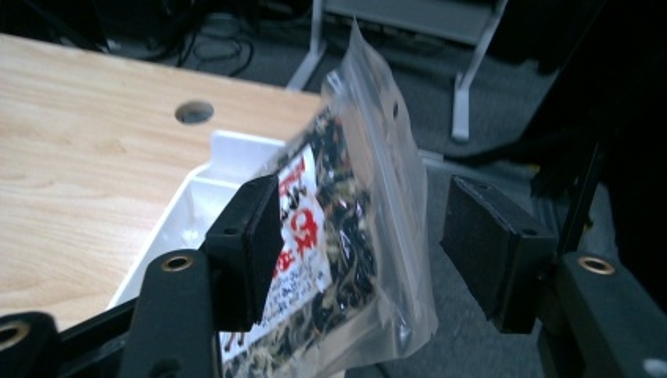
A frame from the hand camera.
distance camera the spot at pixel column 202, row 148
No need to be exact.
410 millimeters
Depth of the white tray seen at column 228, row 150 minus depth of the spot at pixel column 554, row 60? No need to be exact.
-1381 millimeters
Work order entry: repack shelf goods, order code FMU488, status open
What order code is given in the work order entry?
FMU488
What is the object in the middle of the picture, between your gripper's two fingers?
A clear plastic bag of dark dried food
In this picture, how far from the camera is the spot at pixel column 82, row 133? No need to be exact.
408 millimeters
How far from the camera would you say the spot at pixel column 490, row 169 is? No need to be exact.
1253 millimeters
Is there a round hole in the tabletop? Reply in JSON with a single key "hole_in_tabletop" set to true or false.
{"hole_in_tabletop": true}
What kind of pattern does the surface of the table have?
Light wood grain
